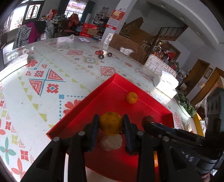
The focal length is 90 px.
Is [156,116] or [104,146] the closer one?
[104,146]

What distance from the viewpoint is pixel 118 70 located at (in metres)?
0.36

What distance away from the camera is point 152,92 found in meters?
0.34

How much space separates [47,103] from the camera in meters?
0.14

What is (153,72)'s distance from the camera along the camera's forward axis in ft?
1.99

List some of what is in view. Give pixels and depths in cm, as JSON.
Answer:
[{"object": "yellow-orange citrus fruit", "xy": [111, 123], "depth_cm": 10.4}, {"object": "white tissue pack", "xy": [165, 84], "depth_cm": 36.9}, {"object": "red tray", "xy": [98, 98], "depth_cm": 19.6}, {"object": "small orange", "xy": [132, 97], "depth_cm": 21.1}, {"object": "red box", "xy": [85, 29], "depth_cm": 193.5}, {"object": "patterned tablecloth", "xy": [49, 84], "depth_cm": 16.5}]

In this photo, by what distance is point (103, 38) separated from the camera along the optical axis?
216.6cm

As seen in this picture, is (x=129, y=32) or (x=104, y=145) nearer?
(x=104, y=145)

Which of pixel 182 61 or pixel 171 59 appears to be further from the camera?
pixel 182 61

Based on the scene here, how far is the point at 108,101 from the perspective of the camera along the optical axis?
0.20 metres

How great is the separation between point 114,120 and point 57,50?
0.38m

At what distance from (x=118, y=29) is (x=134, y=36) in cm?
147.7

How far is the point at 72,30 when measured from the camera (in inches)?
90.92

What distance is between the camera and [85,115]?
0.15 m

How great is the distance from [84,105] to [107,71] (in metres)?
0.19

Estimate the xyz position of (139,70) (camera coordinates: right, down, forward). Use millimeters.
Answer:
(170, -147, 487)

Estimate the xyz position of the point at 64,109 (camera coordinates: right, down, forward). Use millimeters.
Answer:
(-90, 28, 145)

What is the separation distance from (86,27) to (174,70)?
2.51 meters
